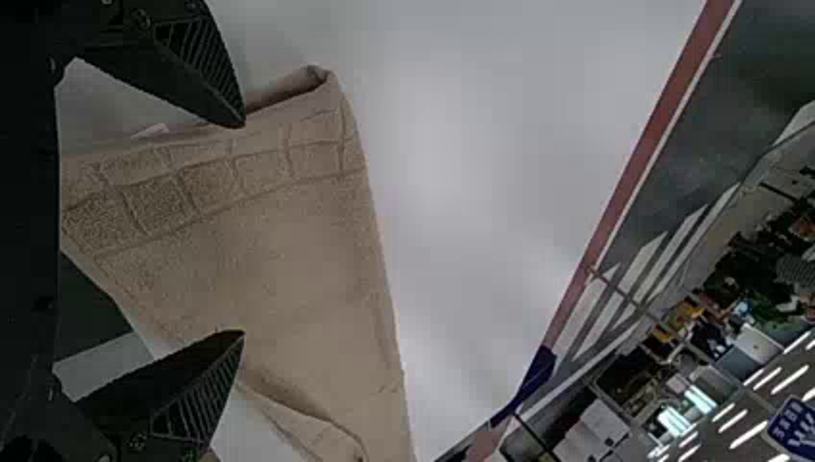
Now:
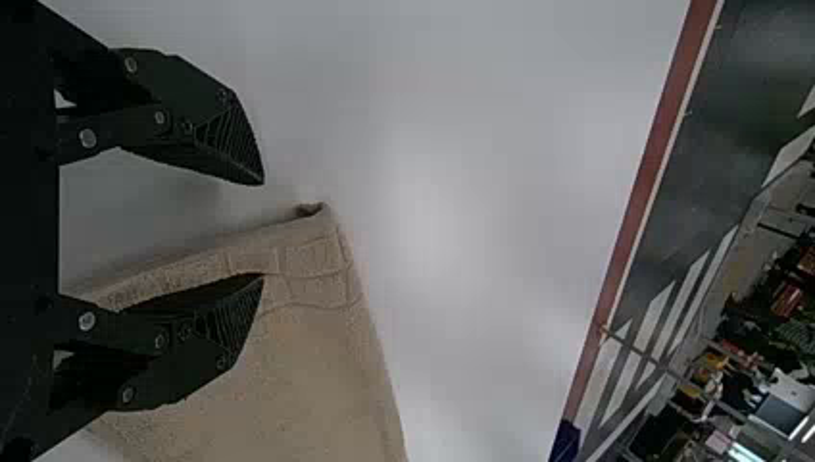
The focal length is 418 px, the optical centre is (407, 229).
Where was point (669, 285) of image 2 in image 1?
[661, 235]
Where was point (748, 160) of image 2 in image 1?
[764, 116]
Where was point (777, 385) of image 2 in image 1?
[742, 338]
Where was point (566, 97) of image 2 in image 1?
out of view
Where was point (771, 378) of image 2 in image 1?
[739, 331]
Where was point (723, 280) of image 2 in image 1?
[714, 235]
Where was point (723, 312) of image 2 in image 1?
[709, 267]
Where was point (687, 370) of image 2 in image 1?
[663, 316]
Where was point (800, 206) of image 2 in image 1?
[806, 169]
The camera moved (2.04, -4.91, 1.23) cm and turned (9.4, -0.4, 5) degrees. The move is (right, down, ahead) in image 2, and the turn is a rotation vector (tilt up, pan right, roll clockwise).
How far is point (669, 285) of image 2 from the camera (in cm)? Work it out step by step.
Same point in image 1: (661, 235)
Lens distortion: small
Corrected for the turn = (661, 235) rotated by (-9.4, 0.4, -5) degrees = (671, 282)
Disparity in y = 282 − 285 = -3 px, too small to triangulate
Depth ≈ 443.6 cm
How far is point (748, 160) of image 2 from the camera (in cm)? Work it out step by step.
Same point in image 1: (764, 116)
Lens distortion: small
Corrected for the turn = (764, 116) rotated by (-9.4, 0.4, -5) degrees = (748, 157)
Disparity in y = 157 − 160 = -3 px, too small to triangulate
Depth ≈ 432.0 cm
